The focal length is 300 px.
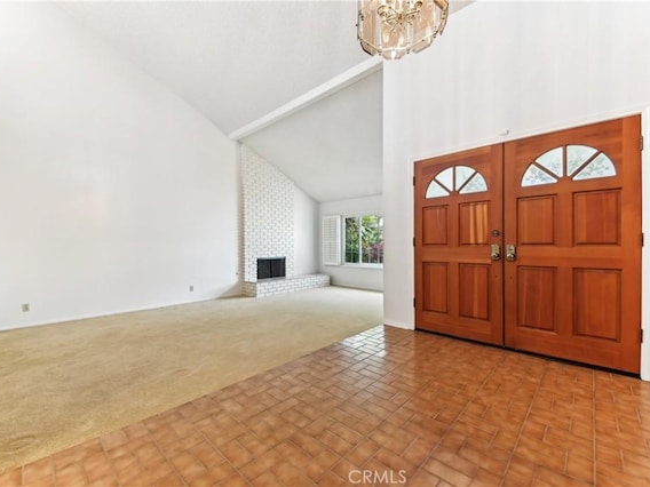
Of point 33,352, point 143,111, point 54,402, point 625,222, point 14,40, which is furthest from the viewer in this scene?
point 143,111

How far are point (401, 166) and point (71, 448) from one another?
3950 millimetres

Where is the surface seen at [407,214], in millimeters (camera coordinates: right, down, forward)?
(1049, -372, 3864)

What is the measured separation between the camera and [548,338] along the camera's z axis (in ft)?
9.60

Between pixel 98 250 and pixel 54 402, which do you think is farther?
pixel 98 250

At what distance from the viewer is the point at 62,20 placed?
4.43 meters

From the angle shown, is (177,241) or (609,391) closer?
(609,391)

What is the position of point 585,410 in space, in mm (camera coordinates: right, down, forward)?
(1713, 1108, 2048)

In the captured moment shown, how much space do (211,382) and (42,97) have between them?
500 centimetres

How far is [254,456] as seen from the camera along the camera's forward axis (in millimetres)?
1566

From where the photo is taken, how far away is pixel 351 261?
27.5ft

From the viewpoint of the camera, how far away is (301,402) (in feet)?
6.91

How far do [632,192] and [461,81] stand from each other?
1.90m

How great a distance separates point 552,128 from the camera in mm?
2876

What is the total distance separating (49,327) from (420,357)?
4930 millimetres

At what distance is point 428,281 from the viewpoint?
3.73 metres

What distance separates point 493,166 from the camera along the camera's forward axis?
3.22 m

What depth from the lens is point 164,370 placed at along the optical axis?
106 inches

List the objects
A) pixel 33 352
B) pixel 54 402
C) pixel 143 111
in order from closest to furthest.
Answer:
pixel 54 402 < pixel 33 352 < pixel 143 111

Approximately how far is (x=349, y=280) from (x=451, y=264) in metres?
4.76

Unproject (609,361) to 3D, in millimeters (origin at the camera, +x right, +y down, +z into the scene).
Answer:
(2408, 1008, 2645)

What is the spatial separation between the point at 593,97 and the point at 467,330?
2.48m
